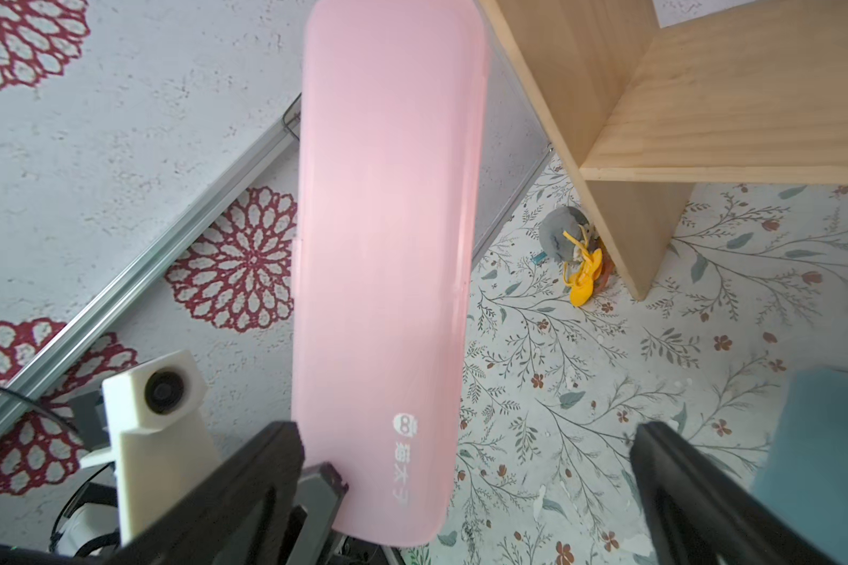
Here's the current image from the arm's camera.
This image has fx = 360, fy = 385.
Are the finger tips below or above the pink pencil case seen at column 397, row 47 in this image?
below

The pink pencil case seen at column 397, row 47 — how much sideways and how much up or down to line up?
left by 0.027 metres; up by 0.087 metres

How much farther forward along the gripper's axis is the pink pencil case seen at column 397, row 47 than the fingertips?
0.089 metres

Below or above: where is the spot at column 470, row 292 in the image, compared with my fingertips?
above

